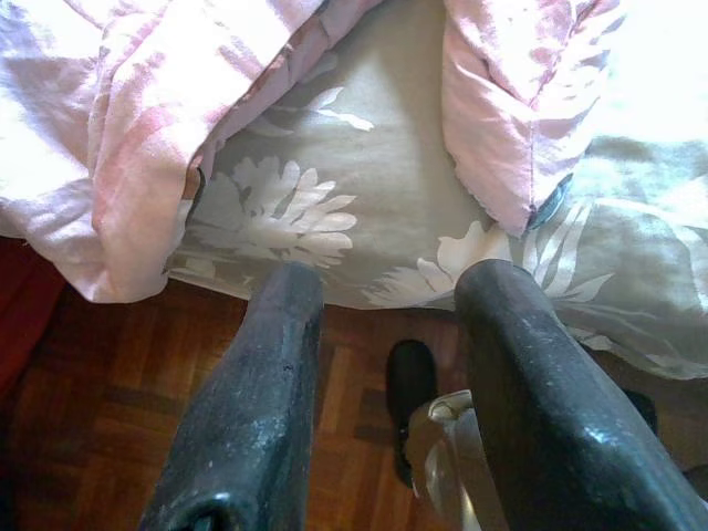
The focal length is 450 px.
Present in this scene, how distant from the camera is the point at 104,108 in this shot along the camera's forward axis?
0.214 metres

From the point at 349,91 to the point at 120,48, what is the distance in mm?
115

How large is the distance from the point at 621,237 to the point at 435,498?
206 millimetres

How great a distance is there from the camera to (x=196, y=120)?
0.193m

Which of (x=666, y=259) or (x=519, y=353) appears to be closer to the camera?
(x=519, y=353)

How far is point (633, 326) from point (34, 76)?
1.314 feet

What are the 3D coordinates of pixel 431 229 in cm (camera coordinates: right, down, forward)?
(4.8, -2.1, 26.6)

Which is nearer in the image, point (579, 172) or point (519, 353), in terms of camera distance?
point (519, 353)

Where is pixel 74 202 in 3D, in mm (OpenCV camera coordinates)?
(-163, -37, 262)

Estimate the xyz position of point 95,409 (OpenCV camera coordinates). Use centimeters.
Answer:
(-38.9, 22.1, 67.9)

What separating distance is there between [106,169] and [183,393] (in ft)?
1.760

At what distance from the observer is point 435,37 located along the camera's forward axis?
0.785ft

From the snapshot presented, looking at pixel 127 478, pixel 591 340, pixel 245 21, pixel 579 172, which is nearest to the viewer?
pixel 245 21

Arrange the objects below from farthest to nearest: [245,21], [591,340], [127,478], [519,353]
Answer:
[127,478] > [591,340] > [245,21] > [519,353]

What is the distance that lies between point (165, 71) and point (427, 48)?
0.445ft

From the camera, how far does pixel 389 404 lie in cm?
63.8

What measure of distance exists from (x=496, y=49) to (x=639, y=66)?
4.14 inches

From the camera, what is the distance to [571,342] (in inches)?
2.69

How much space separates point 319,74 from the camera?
0.250m

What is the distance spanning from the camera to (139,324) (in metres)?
0.688

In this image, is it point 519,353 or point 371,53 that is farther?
point 371,53

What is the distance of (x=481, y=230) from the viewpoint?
10.28 inches

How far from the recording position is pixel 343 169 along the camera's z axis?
0.842ft
